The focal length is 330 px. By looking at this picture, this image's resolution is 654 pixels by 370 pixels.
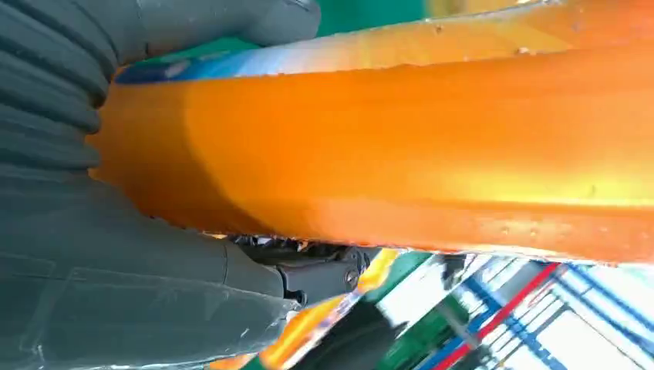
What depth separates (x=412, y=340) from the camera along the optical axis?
238.5 centimetres

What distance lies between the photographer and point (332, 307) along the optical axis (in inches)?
19.86

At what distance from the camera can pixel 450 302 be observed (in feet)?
7.838

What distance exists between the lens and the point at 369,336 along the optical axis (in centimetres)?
66.3

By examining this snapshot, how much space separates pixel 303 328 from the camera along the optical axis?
49.4 centimetres

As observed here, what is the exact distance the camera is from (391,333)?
27.34 inches

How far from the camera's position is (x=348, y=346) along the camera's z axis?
64.5 centimetres

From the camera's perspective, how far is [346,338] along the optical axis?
0.647 meters

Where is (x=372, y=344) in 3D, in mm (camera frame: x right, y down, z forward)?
(91, 314, 663)

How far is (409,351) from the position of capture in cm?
240.6
